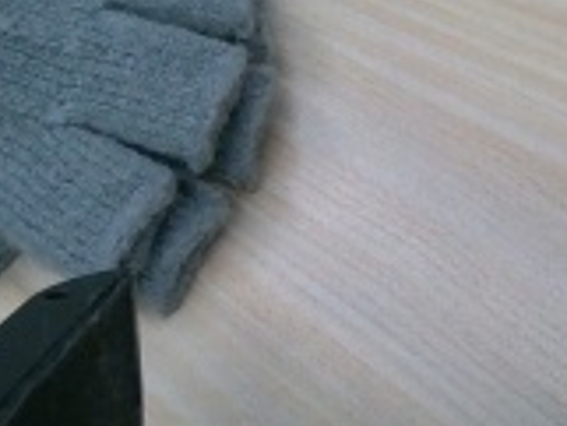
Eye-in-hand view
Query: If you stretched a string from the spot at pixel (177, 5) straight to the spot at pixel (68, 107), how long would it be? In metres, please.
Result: ~0.030 metres.
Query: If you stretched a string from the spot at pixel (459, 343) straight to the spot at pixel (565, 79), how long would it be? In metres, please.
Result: ~0.063 metres.
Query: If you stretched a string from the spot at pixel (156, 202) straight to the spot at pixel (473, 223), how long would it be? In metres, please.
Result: ~0.059 metres.
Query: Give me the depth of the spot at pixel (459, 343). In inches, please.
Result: ~5.2 inches.
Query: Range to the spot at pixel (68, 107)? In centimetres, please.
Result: ~15.0 centimetres.
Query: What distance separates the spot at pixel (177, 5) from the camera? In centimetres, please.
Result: ~15.7 centimetres.
